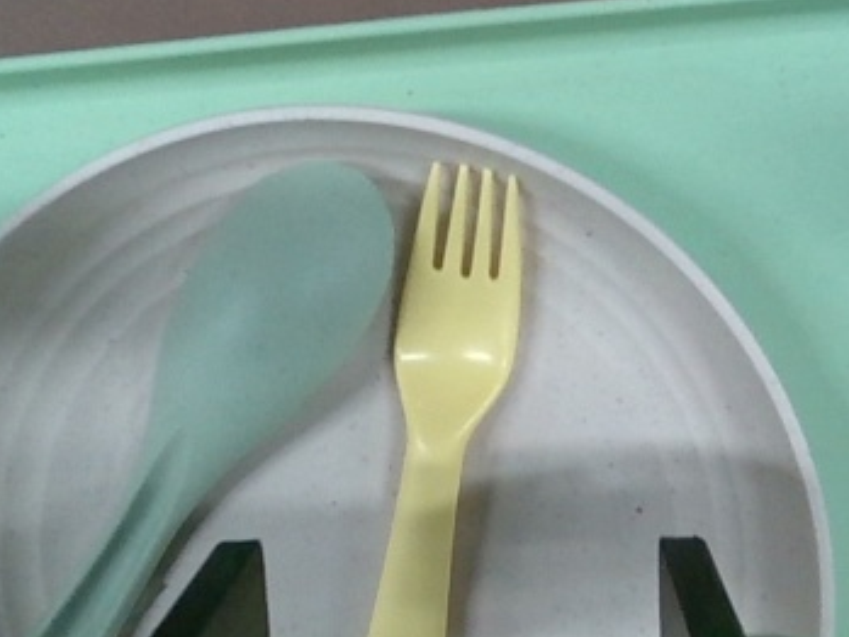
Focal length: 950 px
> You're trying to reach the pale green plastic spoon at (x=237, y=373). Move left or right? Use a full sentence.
Measured against the claw, the pale green plastic spoon at (x=237, y=373) lies left.
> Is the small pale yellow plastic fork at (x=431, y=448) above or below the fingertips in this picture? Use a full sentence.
In the picture, the small pale yellow plastic fork at (x=431, y=448) is above the fingertips.
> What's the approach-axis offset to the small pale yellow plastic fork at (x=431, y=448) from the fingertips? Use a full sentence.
The small pale yellow plastic fork at (x=431, y=448) lies ahead of the gripper tips, along the gripper axis, by 3.5 centimeters.
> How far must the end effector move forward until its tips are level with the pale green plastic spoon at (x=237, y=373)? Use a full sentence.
Along the tool axis, the pale green plastic spoon at (x=237, y=373) sits beyond the tool tip by 2.9 centimeters.
